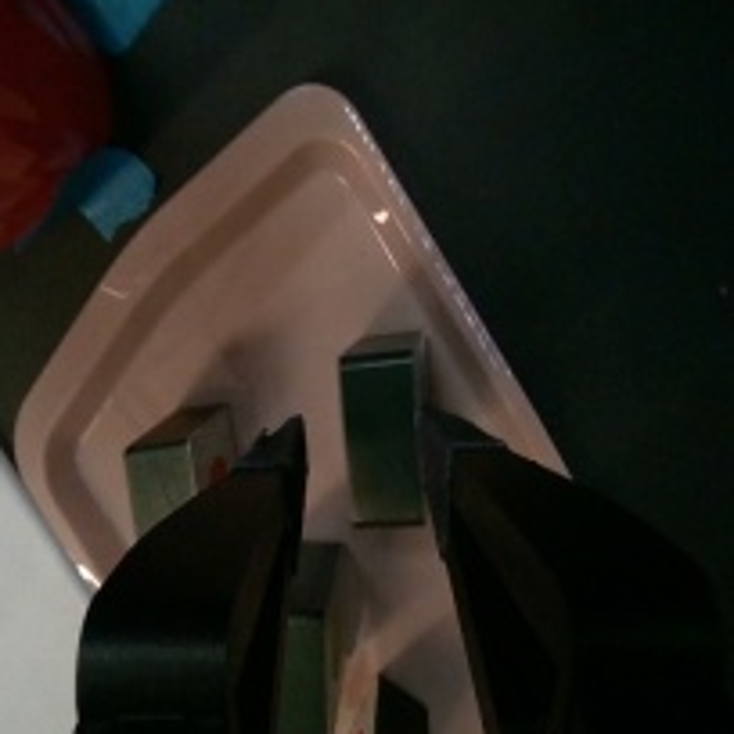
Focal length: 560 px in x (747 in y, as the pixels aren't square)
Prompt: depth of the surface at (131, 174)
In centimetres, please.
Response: 18.2 cm.

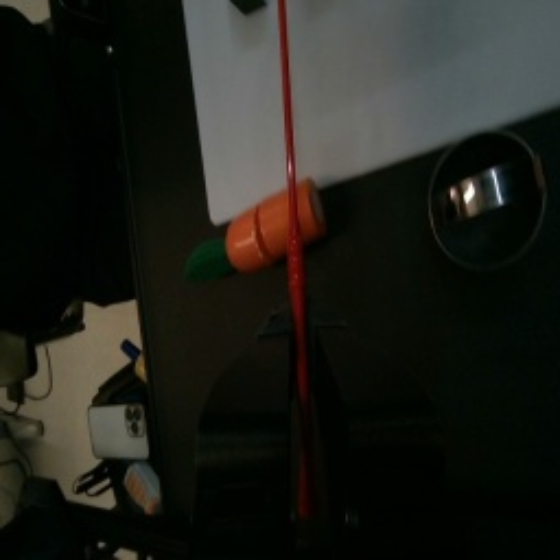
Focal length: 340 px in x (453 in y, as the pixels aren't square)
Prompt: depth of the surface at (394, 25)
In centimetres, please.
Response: 22.3 cm.

